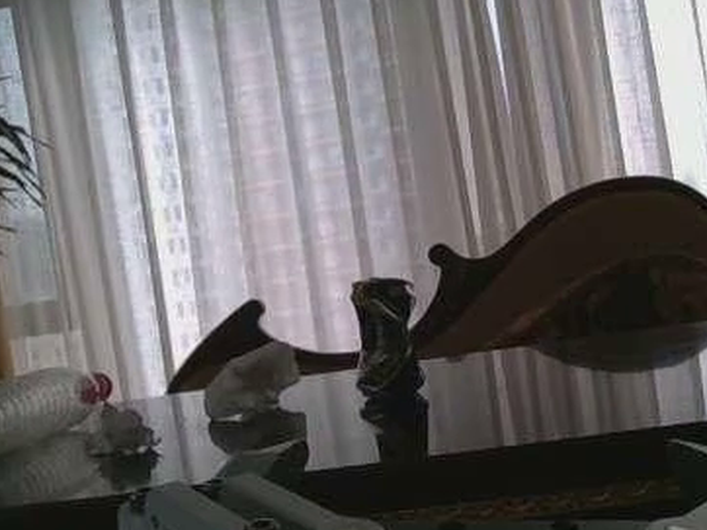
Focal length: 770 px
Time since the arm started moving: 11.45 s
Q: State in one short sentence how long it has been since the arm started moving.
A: It has been 11.45 s since the arm started moving.
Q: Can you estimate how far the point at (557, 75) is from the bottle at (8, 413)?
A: 7.6 ft
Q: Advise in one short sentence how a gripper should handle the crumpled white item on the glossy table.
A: Pinch it gently from the sides, since it looks soft and light.
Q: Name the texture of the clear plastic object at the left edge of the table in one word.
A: Ridged
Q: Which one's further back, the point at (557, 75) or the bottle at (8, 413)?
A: the point at (557, 75)
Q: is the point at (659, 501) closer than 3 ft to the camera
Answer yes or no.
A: yes
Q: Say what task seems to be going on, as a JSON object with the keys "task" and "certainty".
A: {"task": "picking up or clearing items from a glossy table", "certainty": "low"}
